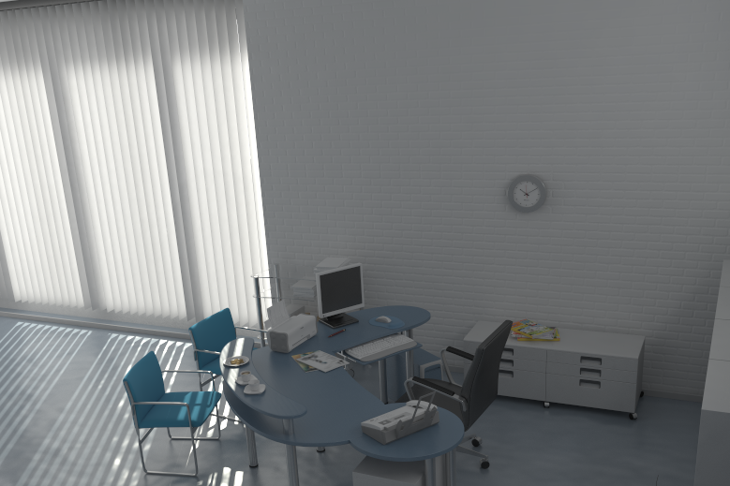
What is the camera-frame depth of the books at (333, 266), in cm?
679.9
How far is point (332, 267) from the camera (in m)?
6.802
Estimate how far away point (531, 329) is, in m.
6.195
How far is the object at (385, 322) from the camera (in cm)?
592.8
